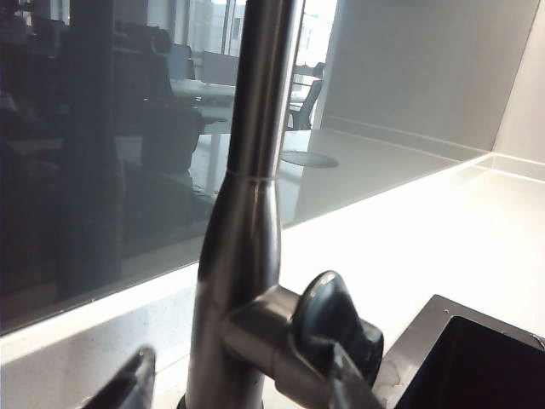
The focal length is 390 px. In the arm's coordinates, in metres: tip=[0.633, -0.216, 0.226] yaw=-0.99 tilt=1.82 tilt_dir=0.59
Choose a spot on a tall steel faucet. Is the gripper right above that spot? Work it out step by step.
Tall steel faucet: at (247, 213)
Where the gripper would land: below the image
Error right in the image ≈ -0.006 m
Error up in the image ≈ 0.076 m
Image right, in the arm's axes = (cos(yaw), sin(yaw)) = (cos(-0.99), sin(-0.99)) = (0.549, -0.836)
Image up, in the arm's axes = (-sin(yaw), cos(yaw)) = (0.836, 0.549)
Move = error right · image right + error up · image up = -0.006 · (0.549, -0.836) + 0.076 · (0.836, 0.549) = (0.060, 0.047) m
New position = tip + move = (0.633, -0.216) + (0.060, 0.047) = (0.693, -0.169) m
Distance to move = √(0.060² + 0.047²) = 0.076 m
Lined up (within 0.02 m)? 0.076 ≥ 0.02, so no
